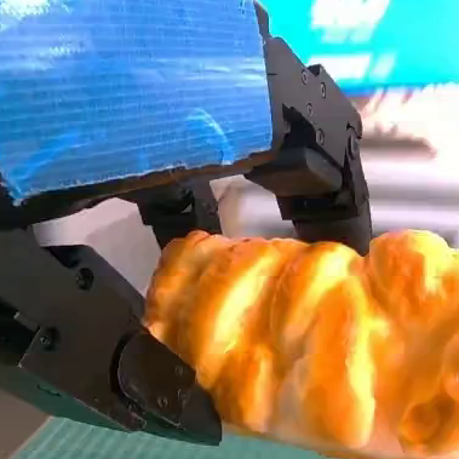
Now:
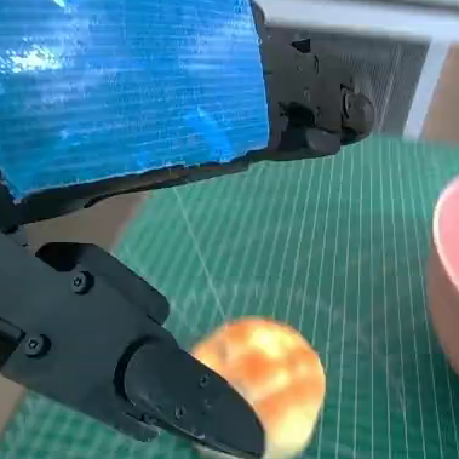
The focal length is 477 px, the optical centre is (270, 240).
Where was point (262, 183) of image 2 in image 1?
out of view
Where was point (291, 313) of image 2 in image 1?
out of view
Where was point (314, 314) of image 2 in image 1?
out of view
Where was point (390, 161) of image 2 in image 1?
hidden
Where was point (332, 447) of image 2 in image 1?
out of view
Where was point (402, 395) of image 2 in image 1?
out of view
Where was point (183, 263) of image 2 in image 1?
out of view
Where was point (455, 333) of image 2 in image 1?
out of view
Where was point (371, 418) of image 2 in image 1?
out of view
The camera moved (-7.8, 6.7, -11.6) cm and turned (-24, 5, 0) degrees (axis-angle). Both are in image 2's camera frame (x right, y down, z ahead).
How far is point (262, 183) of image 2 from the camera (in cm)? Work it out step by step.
Same point in image 1: out of view, so can't triangulate
Depth ≈ 41.8 cm
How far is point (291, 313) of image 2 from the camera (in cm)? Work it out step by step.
Same point in image 1: out of view, so can't triangulate
Depth ≈ 31.5 cm
